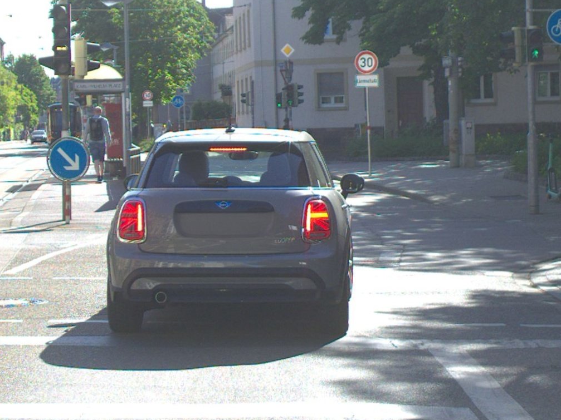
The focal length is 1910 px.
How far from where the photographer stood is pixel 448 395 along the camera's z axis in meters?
10.8

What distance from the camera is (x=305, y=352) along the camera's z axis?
12565 millimetres

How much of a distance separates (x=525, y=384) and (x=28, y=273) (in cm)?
810

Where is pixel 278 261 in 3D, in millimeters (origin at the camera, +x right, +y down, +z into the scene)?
(-12, 338, 12619)

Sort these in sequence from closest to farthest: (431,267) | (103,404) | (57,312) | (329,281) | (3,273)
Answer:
(103,404)
(329,281)
(57,312)
(3,273)
(431,267)

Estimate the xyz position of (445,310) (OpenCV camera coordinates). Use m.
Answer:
(1.33, 0.81, 15.45)

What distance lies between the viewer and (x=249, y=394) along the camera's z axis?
34.9 feet

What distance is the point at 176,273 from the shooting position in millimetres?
12643

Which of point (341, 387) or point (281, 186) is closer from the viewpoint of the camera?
point (341, 387)

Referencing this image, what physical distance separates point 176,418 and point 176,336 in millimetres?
3479

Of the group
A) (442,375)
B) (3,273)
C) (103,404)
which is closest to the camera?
(103,404)

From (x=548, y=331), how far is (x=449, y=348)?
1406 millimetres

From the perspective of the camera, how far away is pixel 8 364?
11.8 meters

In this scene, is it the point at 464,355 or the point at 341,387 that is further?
the point at 464,355

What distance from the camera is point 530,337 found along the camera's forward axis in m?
13.6

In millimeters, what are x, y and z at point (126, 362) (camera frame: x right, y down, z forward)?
(-966, 958, 12028)

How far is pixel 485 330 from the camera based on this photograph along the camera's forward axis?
13953 mm

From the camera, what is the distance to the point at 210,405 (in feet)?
34.1

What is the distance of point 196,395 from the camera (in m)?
10.7

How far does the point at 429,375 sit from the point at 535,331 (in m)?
2.66

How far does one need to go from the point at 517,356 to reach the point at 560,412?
2.20m

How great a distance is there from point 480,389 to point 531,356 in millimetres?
1472

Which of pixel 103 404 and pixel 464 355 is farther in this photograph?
pixel 464 355
